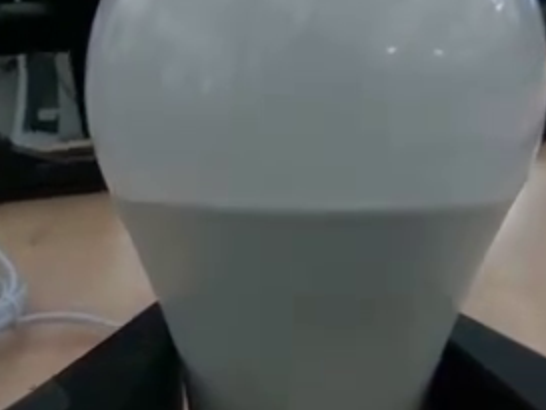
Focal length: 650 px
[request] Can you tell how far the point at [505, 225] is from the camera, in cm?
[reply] 38.4 cm from the camera.
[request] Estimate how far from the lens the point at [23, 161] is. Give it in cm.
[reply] 50.1 cm or so.
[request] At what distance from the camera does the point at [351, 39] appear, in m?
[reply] Its depth is about 0.063 m.
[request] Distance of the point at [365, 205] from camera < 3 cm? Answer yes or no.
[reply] no
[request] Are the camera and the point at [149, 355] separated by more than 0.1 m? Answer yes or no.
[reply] no
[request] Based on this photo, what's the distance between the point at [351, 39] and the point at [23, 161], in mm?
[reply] Around 484 mm.
